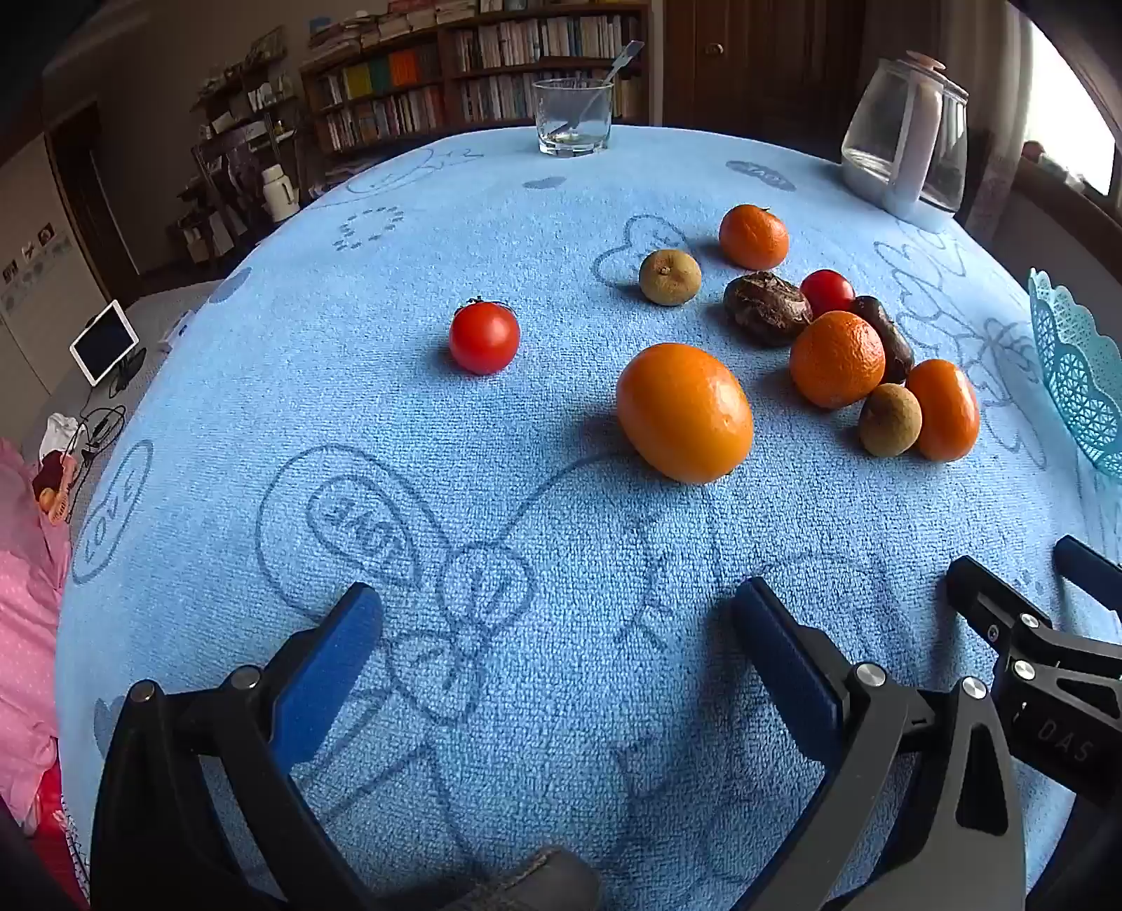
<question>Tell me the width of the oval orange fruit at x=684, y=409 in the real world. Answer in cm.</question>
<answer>Roughly 4.2 cm.</answer>
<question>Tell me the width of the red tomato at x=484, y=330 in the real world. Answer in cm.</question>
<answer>Roughly 2.5 cm.</answer>
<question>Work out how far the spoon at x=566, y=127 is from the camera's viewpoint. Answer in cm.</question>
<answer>Roughly 31.3 cm.</answer>
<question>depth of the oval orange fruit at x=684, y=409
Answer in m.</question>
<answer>Roughly 0.108 m.</answer>
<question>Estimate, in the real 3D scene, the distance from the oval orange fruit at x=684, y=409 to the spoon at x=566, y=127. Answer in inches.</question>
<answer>Roughly 14.2 in.</answer>
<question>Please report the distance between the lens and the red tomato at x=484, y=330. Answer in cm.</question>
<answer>Roughly 14.5 cm.</answer>
